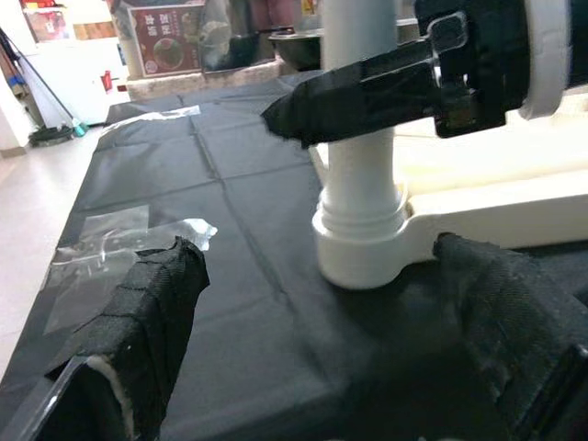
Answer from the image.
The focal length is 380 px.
Prompt: Verify: the red label at pixel (x=165, y=41) has smaller depth from the camera than pixel (x=389, y=389). (Y/N)
Response: N

Prompt: Find the distance between pixel (x=465, y=325) and the camera. I need it in cm. Just the number.
Response: 8.8

Prompt: Could you figure out which of pixel (x=537, y=72) and pixel (x=265, y=208) is farther away?
Response: pixel (x=265, y=208)

Prompt: What's the z-distance of pixel (x=156, y=48) from the camera, in cm? Just the number.
Response: 112.0

Prompt: Measure the straight-line distance from pixel (x=292, y=407) to the red label at pixel (x=165, y=41). I need it in cm. Just the number.
Response: 120.8

Prompt: Please tell me the depth of pixel (x=192, y=43) as seen from the camera. I need it in cm. Just the number.
Response: 114.3

